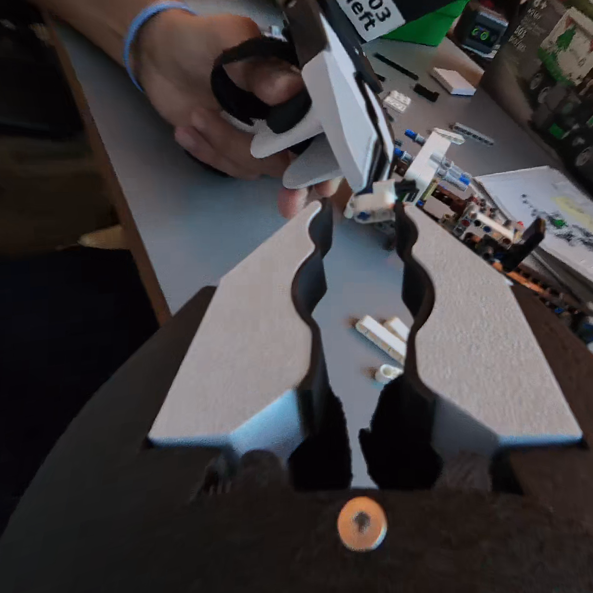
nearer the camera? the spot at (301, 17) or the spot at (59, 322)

The spot at (301, 17)

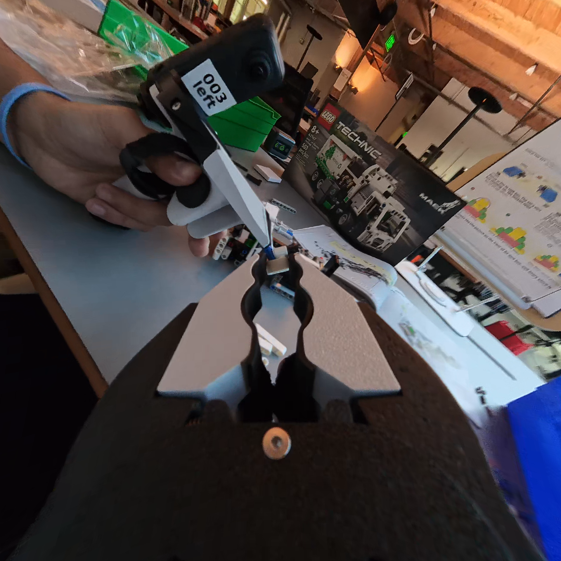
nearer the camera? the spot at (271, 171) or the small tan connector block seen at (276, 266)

The small tan connector block seen at (276, 266)

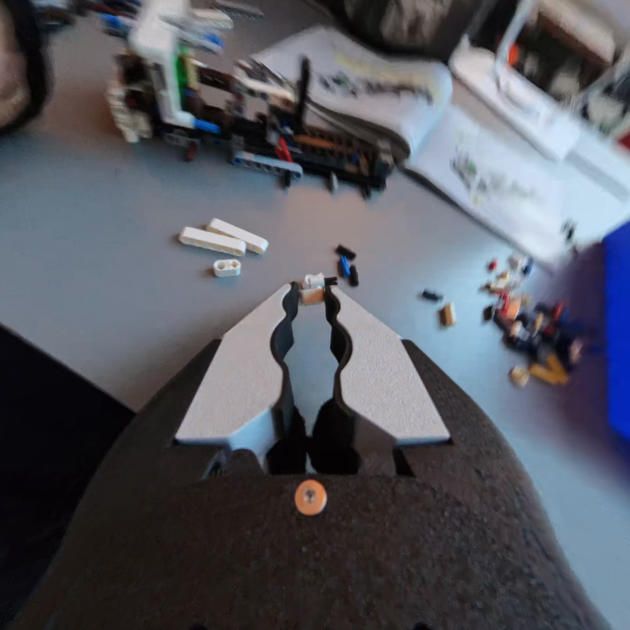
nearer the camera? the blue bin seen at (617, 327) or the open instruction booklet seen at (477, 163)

The blue bin

